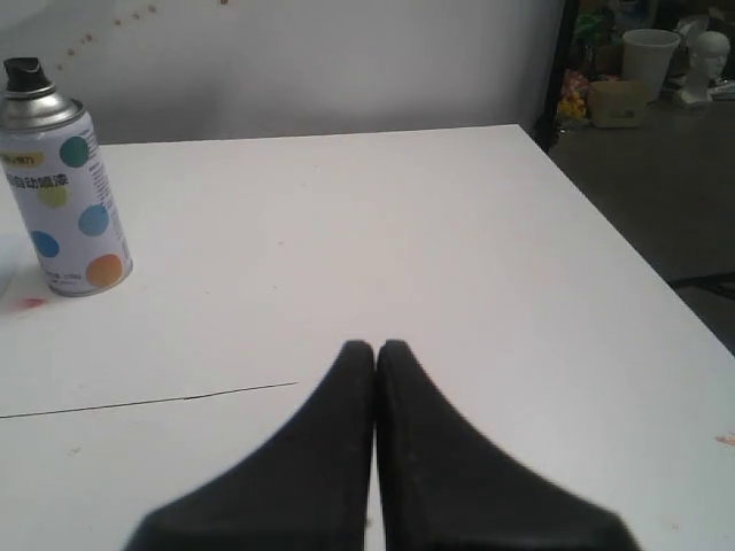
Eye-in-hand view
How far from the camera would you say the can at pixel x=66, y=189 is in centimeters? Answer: Measured from the camera, the can at pixel x=66, y=189 is 38.2 centimeters away.
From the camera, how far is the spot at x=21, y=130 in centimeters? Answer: The spot at x=21, y=130 sits 35.6 centimeters from the camera.
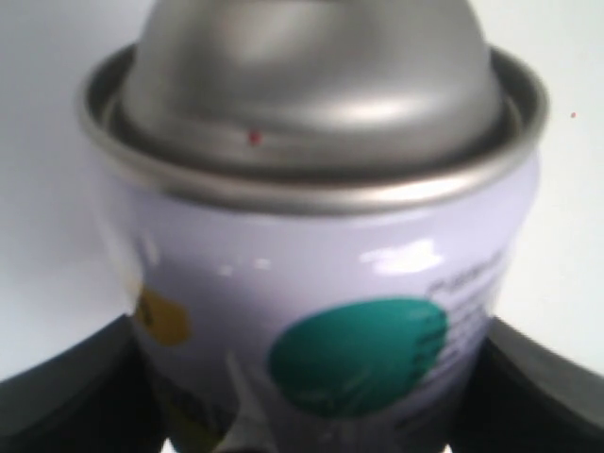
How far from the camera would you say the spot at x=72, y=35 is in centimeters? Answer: Measured from the camera, the spot at x=72, y=35 is 17.0 centimeters away.
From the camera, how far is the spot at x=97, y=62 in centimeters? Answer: The spot at x=97, y=62 sits 17.4 centimeters from the camera.
